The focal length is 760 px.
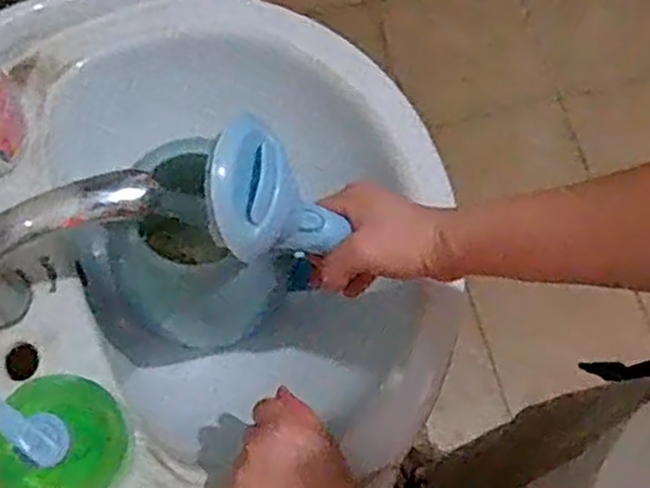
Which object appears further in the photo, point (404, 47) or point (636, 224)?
point (404, 47)

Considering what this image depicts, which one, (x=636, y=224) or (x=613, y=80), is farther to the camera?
(x=613, y=80)

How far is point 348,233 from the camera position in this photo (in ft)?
1.659

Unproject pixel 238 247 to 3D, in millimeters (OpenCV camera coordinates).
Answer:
(-49, 2, 421)

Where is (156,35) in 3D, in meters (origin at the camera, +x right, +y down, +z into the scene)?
(-0.151, -0.183, 0.675)

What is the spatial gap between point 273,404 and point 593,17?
142.3 cm

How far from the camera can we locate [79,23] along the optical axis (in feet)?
2.101

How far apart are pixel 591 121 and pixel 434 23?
1.326 feet

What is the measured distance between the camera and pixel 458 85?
1.789m

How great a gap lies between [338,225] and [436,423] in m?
0.994

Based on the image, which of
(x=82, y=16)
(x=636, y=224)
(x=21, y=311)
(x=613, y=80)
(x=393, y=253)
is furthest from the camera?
(x=613, y=80)

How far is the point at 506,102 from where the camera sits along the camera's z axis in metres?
1.774

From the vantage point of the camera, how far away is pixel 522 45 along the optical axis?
1740 millimetres

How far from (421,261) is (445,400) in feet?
3.142

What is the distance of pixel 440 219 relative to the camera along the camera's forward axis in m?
0.486

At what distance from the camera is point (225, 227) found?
16.45 inches

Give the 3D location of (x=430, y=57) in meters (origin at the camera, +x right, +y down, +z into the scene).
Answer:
(0.233, -0.416, 1.774)

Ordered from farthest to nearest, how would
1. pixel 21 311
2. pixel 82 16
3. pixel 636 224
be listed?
1. pixel 82 16
2. pixel 21 311
3. pixel 636 224

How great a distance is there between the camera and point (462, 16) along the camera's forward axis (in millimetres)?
1750

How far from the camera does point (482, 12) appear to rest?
69.03 inches

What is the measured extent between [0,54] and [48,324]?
0.230 metres

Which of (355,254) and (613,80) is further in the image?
(613,80)

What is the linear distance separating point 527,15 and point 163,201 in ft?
4.538
